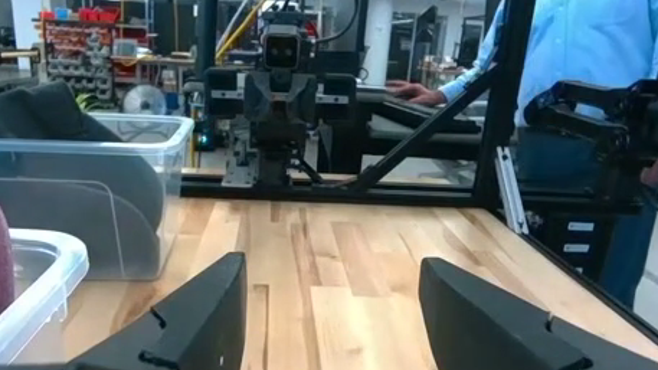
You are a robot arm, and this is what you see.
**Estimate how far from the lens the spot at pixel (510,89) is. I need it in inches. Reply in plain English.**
In this image, the depth of the spot at pixel (510,89) is roughly 29.5in.

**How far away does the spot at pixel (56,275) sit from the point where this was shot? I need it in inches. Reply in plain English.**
From where the picture was taken, the spot at pixel (56,275) is about 7.7in away.

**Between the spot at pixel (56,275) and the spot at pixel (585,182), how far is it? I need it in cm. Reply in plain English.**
The real-world distance between the spot at pixel (585,182) and the spot at pixel (56,275) is approximately 82.5cm.

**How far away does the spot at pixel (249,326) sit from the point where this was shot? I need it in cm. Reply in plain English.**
In this image, the depth of the spot at pixel (249,326) is roughly 40.7cm.

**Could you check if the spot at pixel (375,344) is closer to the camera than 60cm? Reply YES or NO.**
YES

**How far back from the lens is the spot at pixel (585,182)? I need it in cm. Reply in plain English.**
The range from the camera to the spot at pixel (585,182) is 81.0cm.

